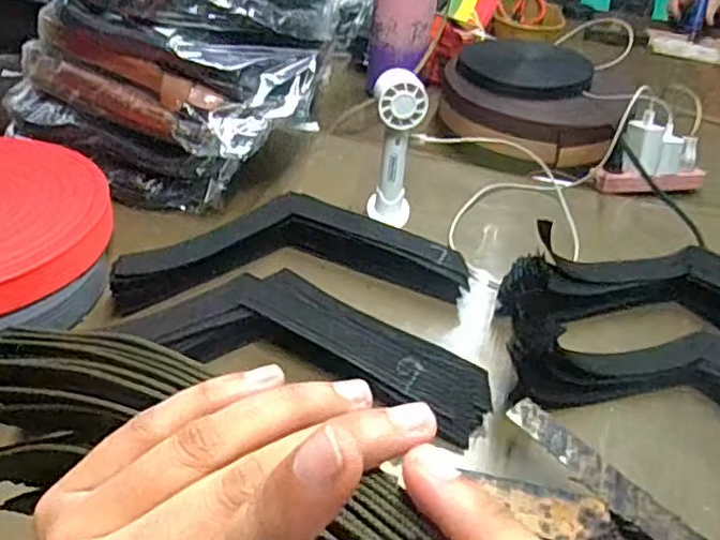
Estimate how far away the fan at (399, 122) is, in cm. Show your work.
Endpoints: (403, 68), (392, 226)
Physical span ≈ 17.1 cm
Apparent span = √((403 - 392)² + (226 - 68)²) = 158 px
Focal length ≈ 650 px
Depth = focal length × physical span / apparent span = 650 × 17.1 / 158 = 70.3 cm
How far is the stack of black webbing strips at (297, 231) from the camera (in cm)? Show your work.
Endpoints: (110, 271), (462, 255)
Physical span ≈ 33.6 cm
Apparent span = √((462 - 110)² + (271 - 255)²) = 352 px
Depth = focal length × physical span / apparent span = 650 × 33.6 / 352 = 62.0 cm
